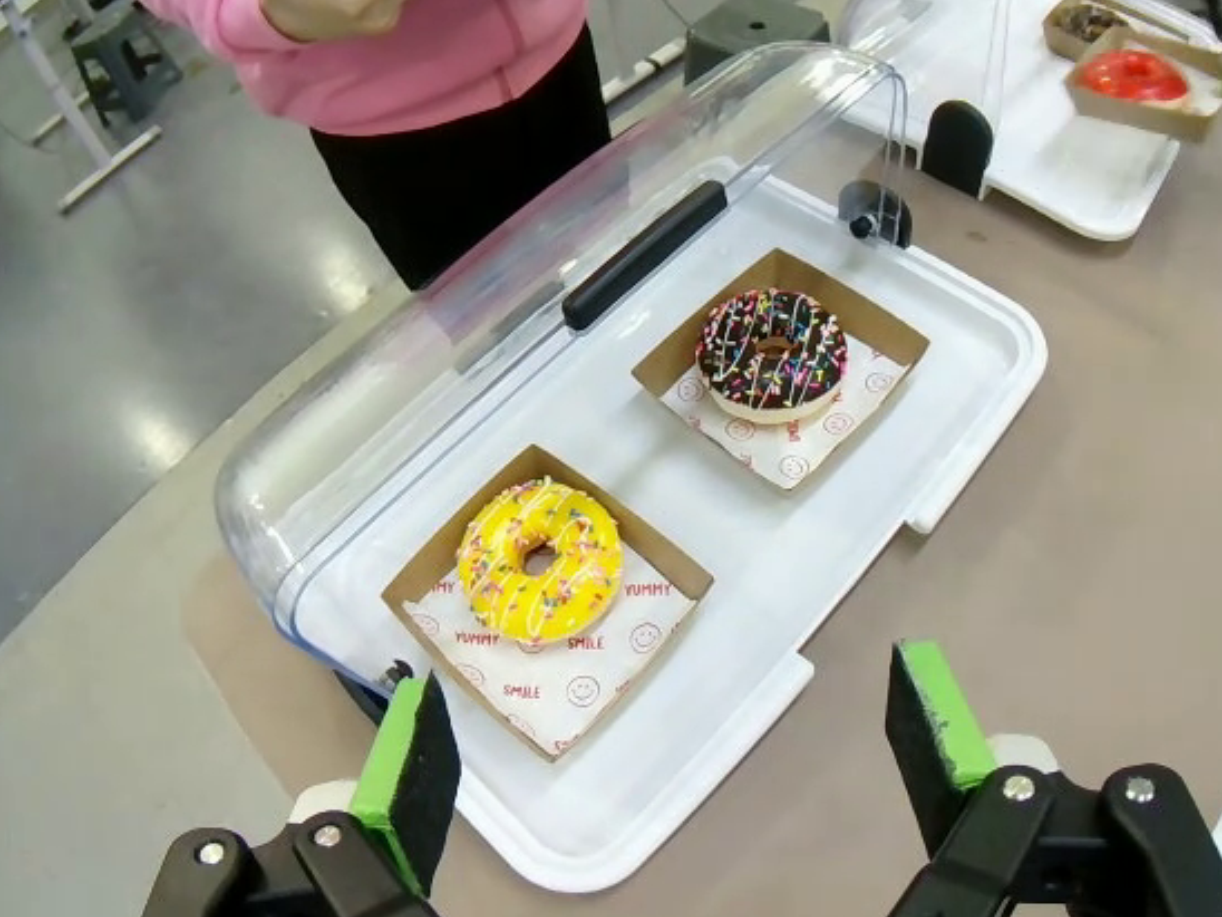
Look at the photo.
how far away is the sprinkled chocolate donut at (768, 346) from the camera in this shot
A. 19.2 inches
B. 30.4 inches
A. 19.2 inches
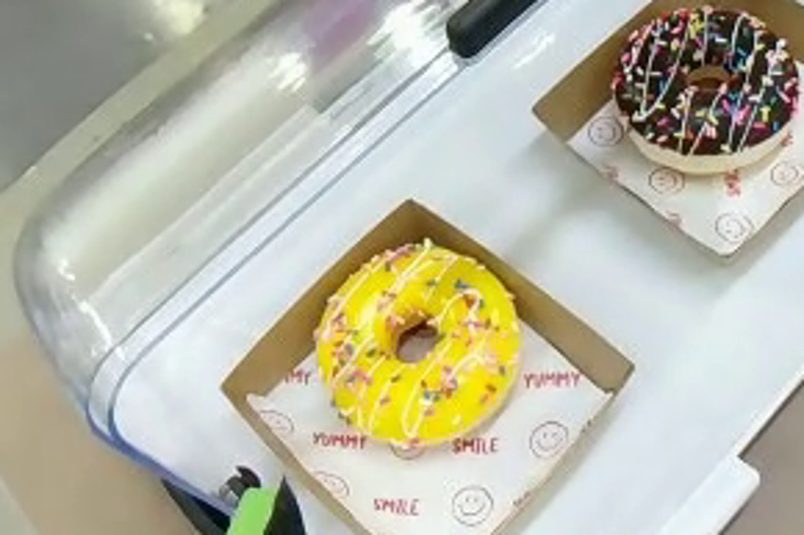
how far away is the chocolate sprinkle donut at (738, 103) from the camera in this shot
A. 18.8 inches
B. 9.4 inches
A. 18.8 inches
